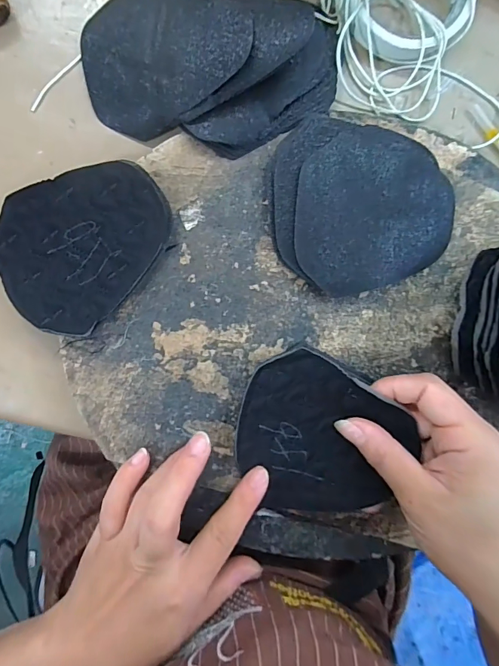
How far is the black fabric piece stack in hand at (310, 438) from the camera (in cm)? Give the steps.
Edges: (235, 436), (421, 437)
True size ≈ 11.4 cm
Size in the image = √((421 − 235)² + (437 − 436)²) = 186 px
Focal length ≈ 400 px
Distance from the camera = focal length × true size / size in the image = 400 × 11.4 / 186 = 24.5 cm
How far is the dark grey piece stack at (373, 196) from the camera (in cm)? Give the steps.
Edges: (269, 206), (455, 206)
True size ≈ 11.8 cm
Size in the image = 455 − 269 = 186 px
Distance from the camera = focal length × true size / size in the image = 400 × 11.8 / 186 = 25.4 cm
